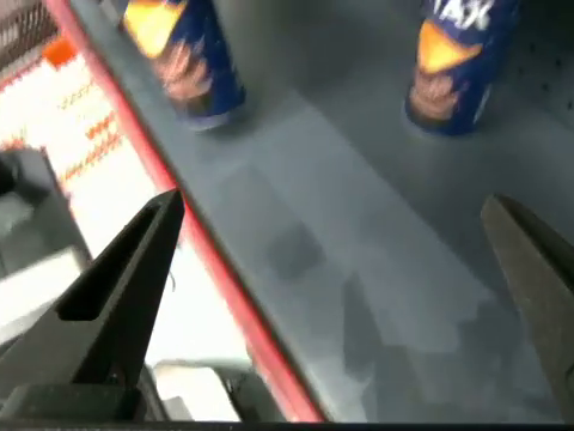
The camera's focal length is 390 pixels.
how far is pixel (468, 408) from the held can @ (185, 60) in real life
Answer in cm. About 31.0 centimeters
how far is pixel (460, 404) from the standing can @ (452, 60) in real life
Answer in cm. About 22.0 centimeters
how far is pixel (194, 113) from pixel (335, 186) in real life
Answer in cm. About 13.5 centimeters
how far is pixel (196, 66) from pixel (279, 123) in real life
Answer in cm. About 9.1 centimeters
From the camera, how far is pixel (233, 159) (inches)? About 13.9 inches
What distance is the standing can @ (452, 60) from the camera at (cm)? About 24.9 centimeters
